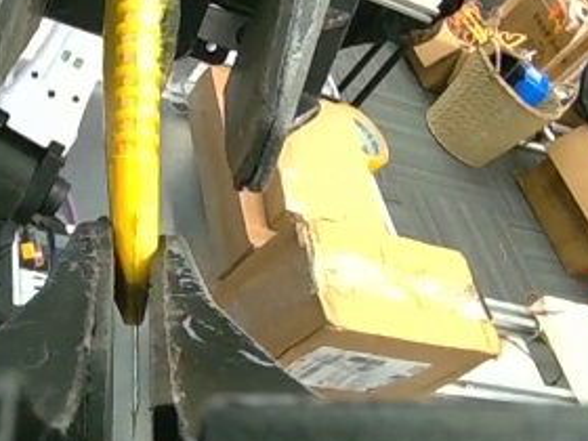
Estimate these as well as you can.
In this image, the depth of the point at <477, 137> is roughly 3.14 m.
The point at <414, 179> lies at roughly 2.88 m from the camera.
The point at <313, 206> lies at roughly 0.83 m from the camera.
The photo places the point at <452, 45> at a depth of 3.34 m.
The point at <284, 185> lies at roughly 0.82 m from the camera.
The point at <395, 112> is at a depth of 3.12 m.
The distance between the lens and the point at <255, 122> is 0.14 m.
